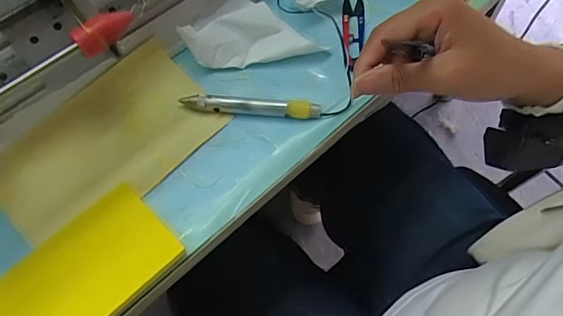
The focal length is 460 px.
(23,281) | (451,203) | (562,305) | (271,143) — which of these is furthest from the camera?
(451,203)

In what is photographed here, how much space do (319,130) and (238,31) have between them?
131 mm

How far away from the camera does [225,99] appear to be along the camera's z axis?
0.420 meters

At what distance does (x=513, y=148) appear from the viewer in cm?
34.9

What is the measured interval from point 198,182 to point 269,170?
0.201 ft

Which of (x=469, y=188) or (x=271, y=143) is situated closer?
(x=271, y=143)

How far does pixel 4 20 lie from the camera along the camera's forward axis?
0.352 meters

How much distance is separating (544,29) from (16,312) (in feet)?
5.926

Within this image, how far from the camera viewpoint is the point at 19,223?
377 mm

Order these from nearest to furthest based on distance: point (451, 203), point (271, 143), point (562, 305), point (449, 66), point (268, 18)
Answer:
point (562, 305), point (449, 66), point (271, 143), point (268, 18), point (451, 203)

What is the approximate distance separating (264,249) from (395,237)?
0.585 feet

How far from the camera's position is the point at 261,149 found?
1.340 ft

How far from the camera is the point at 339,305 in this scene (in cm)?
55.2

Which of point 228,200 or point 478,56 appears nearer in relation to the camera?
point 478,56

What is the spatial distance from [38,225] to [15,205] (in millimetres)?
27

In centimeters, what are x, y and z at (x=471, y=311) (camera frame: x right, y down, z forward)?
(14.6, 11.8, 35.3)

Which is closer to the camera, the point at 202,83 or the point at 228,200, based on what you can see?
the point at 228,200

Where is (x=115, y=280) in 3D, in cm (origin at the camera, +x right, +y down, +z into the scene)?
(-12.5, 9.2, 34.4)

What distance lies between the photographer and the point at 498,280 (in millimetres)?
362

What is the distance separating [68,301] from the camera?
33.6cm

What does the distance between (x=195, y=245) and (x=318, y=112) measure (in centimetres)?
16.0

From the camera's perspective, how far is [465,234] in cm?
55.4

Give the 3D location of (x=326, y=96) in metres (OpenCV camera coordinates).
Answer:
(0.042, -0.058, 0.430)
